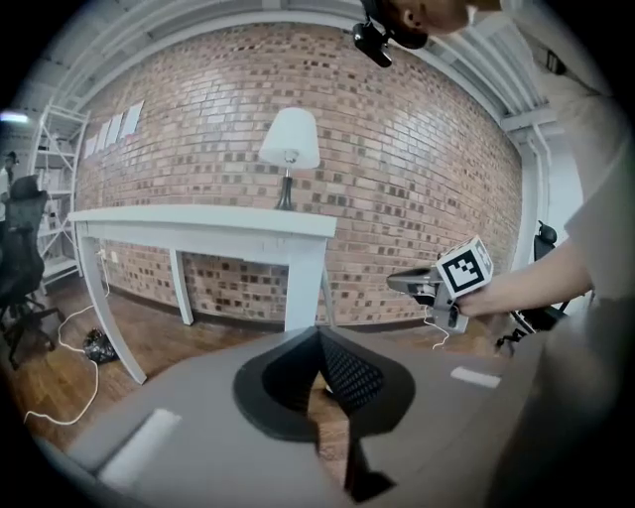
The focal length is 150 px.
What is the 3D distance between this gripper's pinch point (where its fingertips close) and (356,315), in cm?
97.0

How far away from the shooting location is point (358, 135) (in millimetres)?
701

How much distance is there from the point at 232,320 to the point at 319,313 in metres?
0.582

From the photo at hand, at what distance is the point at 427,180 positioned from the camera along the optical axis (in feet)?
2.643

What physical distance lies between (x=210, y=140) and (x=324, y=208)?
768 mm

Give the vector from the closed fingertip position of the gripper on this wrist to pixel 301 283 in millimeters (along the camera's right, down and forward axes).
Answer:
(-32, -8, 116)

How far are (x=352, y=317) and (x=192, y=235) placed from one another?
3.284ft

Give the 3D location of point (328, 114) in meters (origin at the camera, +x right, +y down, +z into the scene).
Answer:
(0.068, -0.775, 0.654)

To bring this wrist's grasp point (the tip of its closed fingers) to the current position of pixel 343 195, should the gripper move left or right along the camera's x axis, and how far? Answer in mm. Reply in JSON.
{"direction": "right", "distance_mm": 139}

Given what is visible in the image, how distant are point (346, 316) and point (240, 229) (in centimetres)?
93.9

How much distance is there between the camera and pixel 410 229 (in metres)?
0.873

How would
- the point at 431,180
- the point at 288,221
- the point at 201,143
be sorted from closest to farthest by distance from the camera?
the point at 288,221 < the point at 201,143 < the point at 431,180

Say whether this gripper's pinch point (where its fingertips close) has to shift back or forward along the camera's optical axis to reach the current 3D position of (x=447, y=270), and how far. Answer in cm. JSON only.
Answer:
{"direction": "forward", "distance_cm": 7.5}

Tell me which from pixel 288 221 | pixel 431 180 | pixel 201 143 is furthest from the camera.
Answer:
pixel 431 180

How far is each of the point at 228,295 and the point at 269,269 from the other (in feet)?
1.057

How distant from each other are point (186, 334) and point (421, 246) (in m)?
1.660

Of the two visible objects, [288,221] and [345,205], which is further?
[345,205]

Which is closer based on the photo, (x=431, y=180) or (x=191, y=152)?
(x=191, y=152)

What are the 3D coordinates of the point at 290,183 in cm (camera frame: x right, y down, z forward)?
(-9.6, -25.6, 50.8)

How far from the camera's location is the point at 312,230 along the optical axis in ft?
0.592

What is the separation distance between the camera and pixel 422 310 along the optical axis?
1051 mm

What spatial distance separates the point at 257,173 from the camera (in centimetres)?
70.0

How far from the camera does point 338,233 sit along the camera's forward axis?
2.709ft

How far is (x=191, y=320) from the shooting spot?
79.8 cm

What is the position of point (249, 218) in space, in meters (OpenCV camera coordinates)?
(-0.082, -0.043, 0.171)

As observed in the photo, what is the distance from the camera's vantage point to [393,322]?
101.9 centimetres

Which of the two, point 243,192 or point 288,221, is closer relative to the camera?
point 288,221
